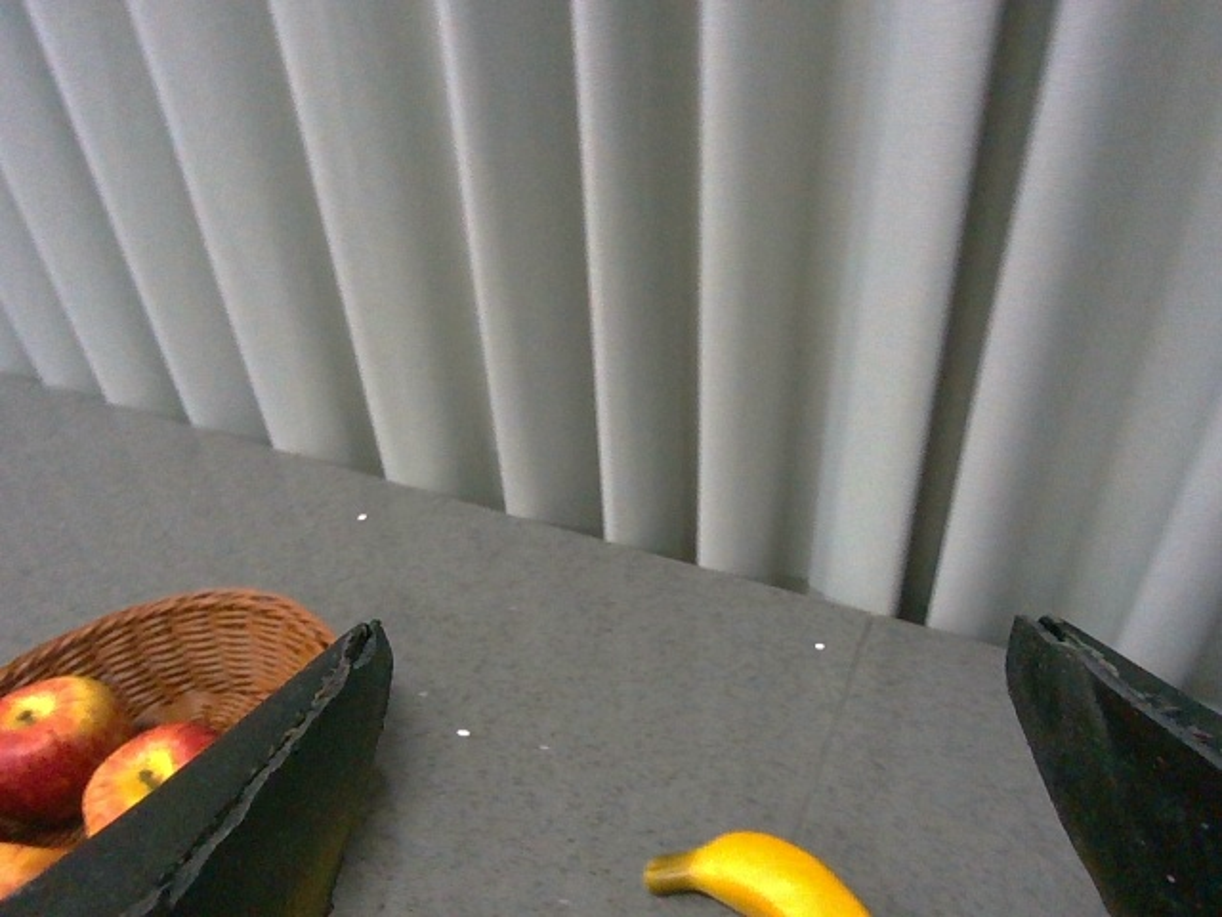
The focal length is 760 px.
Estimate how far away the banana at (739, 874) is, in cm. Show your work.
Actual size ≈ 9.2 cm
Endpoints: (644, 874), (833, 874)
Size in the image = 833 − 644 = 189 px
Depth = focal length × actual size / size in the image = 760 × 9.2 / 189 = 37.0 cm
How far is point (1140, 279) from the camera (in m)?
0.411
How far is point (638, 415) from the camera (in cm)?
58.3
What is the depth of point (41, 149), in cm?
72.7
